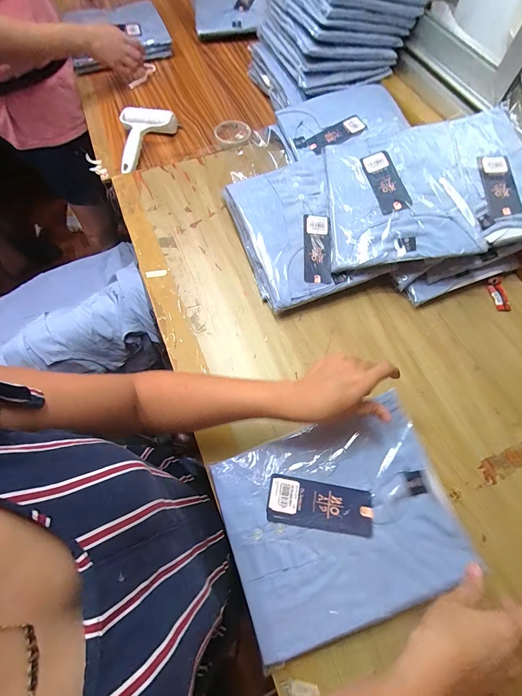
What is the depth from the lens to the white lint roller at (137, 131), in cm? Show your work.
Edges: (129, 106), (129, 173)
Actual span across the line of sight ≈ 14.1 cm
Span in the image = 173 - 106 = 67 px
Focal length ≈ 310 px
Depth = focal length × actual span / span in the image = 310 × 14.1 / 67 = 65.2 cm
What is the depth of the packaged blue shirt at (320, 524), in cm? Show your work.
Edges: (237, 568), (440, 482)
Actual span across the line of sight ≈ 25.4 cm
Span in the image = √((440 - 237)² + (568 - 482)²) = 220 px
Depth = focal length × actual span / span in the image = 310 × 25.4 / 220 = 35.8 cm
